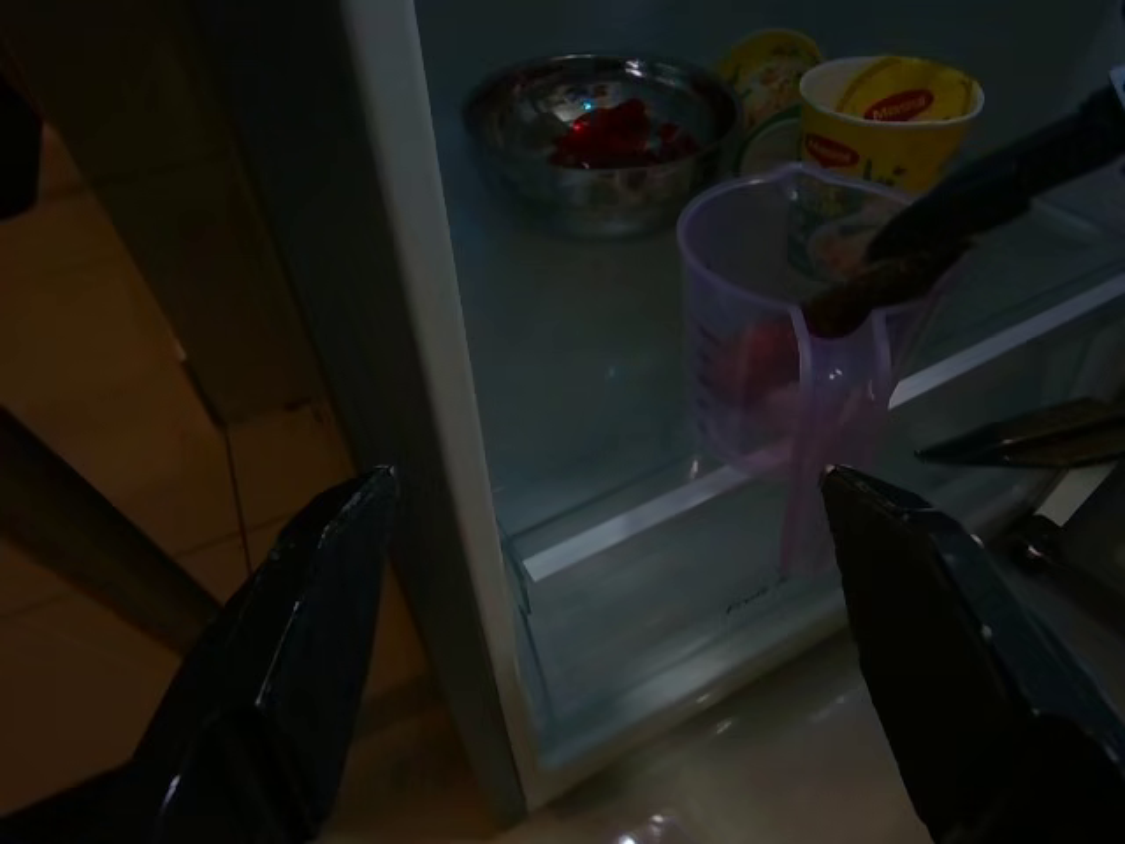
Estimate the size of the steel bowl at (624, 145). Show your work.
Real span ≈ 16.7 cm
Endpoints: (475, 145), (735, 145)
Span in pixels = 735 - 475 = 260 px
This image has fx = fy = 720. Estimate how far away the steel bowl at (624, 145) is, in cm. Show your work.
Distance from the camera = focal length · real span / span in pixels = 720 · 16.7 / 260 = 46.2 cm
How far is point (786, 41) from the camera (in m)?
0.498
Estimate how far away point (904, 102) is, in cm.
39.3
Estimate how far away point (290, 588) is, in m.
0.077
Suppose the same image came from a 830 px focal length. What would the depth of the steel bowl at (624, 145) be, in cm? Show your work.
Distance from the camera = focal length · real span / span in pixels = 830 · 16.7 / 260 = 53.3 cm
